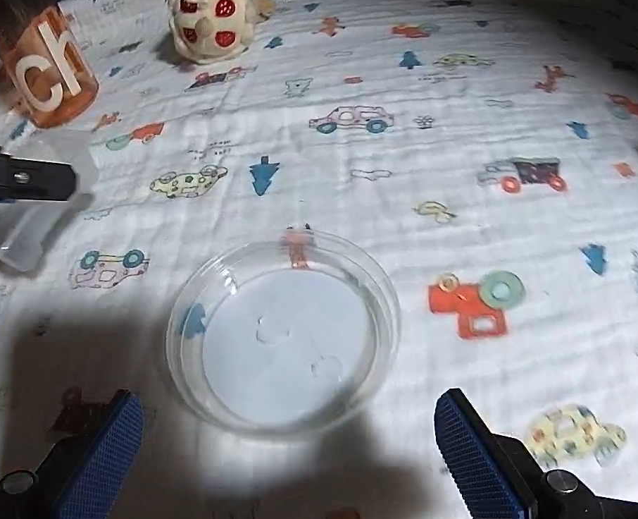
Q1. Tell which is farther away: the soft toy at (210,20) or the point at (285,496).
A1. the soft toy at (210,20)

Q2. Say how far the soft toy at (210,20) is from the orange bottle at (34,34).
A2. 6.1 inches

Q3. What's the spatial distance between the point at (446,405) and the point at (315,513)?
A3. 2.6 inches

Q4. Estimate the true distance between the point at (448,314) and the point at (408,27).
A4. 11.6 inches

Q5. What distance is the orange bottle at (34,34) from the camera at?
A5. 10.7 inches

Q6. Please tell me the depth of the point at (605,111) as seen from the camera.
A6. 10.0 inches

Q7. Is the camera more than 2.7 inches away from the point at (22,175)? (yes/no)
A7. yes

